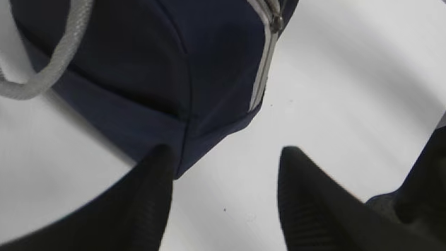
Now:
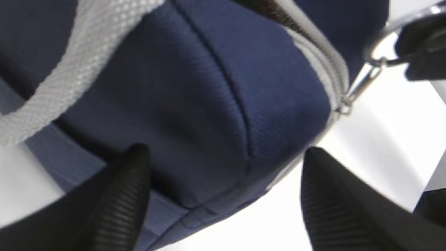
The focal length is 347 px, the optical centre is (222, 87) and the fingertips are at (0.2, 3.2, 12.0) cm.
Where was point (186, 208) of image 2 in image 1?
[184, 121]
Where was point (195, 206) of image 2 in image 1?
[188, 116]
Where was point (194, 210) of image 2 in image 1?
[189, 120]
